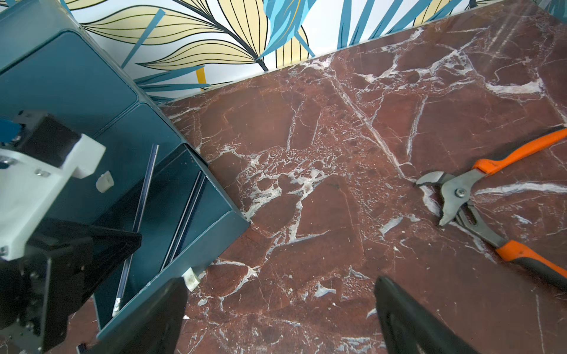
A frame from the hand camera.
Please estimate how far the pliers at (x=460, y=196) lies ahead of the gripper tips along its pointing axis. 13.6 centimeters.
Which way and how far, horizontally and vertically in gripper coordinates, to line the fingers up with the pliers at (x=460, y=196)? 21.2 centimeters to the right / 3.8 centimeters down.
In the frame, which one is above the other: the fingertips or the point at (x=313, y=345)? The fingertips.
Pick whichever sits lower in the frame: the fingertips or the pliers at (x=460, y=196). The fingertips.
